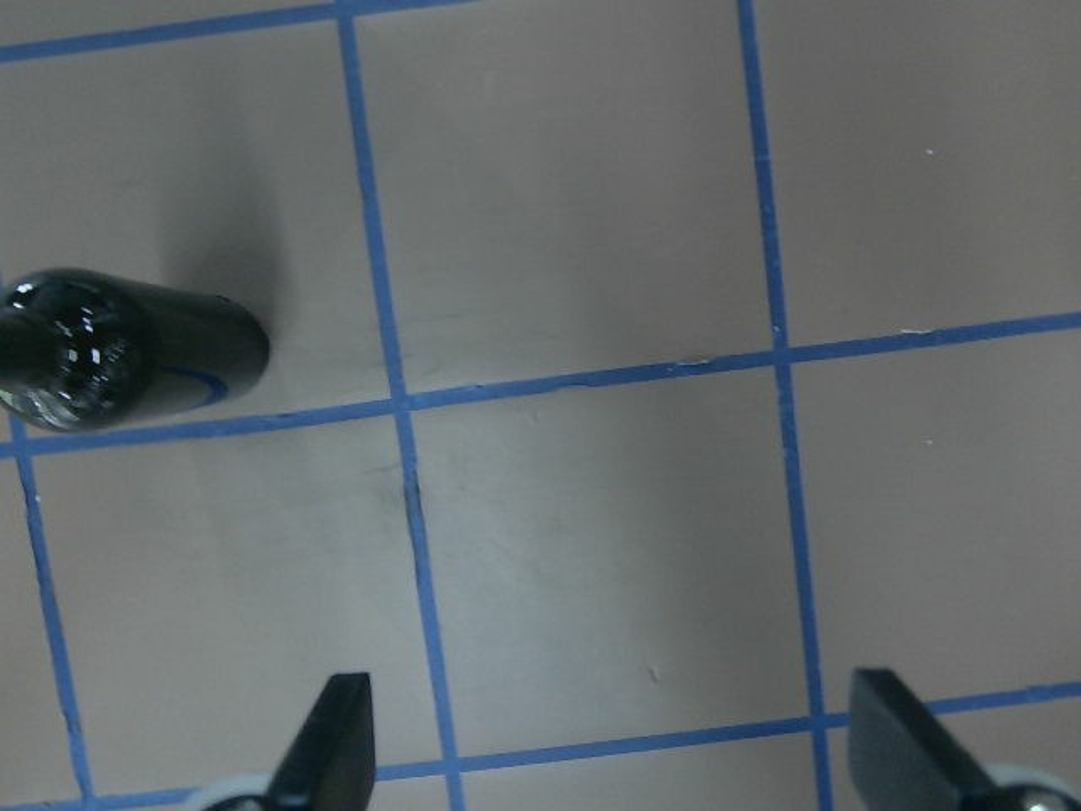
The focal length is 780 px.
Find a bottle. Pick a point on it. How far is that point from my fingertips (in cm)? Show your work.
Where the fingertips would meet: pixel (605, 688), depth ≈ 16.0 cm
Bottle: pixel (103, 350), depth ≈ 32.5 cm
Forward = object depth - fingertip depth = 32.5 - 16.0 = 16.5 cm
Right of the fingertips ≈ -19.7 cm
Down from the fingertips ≈ -8.1 cm
Straight-line distance = sqrt(forward^2 + right^2 + down^2) = sqrt(16.5^2 + (-19.7)^2 + (-8.1)^2) = 26.9 cm
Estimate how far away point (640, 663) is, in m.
0.504
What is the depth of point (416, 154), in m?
0.477
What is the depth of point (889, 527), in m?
0.498
